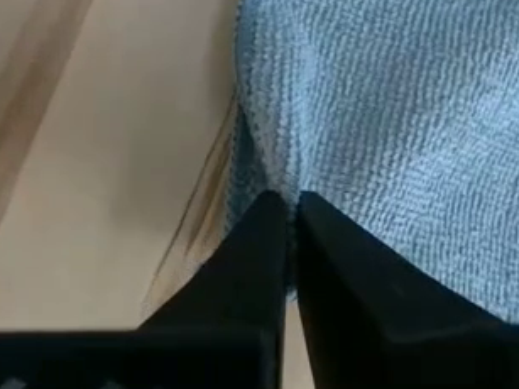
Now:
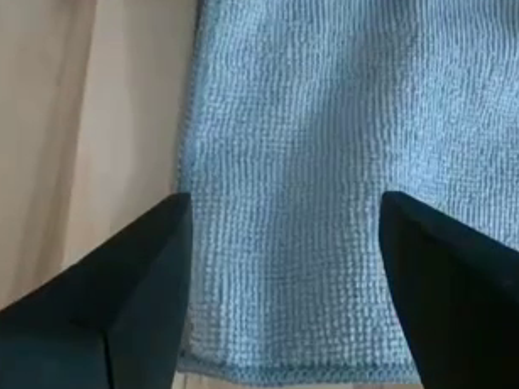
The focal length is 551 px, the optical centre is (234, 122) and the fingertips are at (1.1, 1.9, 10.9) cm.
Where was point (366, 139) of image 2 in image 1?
[463, 57]
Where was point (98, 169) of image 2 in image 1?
out of view
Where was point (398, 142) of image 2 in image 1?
[496, 72]
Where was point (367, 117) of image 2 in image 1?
[470, 31]
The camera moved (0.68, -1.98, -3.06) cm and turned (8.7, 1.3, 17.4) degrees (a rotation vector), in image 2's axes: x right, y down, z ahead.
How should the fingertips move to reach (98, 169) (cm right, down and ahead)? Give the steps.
In image 1: out of view, so can't triangulate
Estimated depth ≈ 15.9 cm
Right of the camera = (x − centre x) × depth / focal length = (98 − 234) × 15.9 / 551 = -3.9 cm
Down from the camera = (y − centre y) × depth / focal length = (169 − 122) × 15.9 / 551 = 1.4 cm
From the fingertips = (right, down, depth) − fingertips = (-3.9, 1.4, 15.9) − (1.1, 1.9, 10.9) = (-5.0, -0.5, 5.0) cm
Between the fingers? no
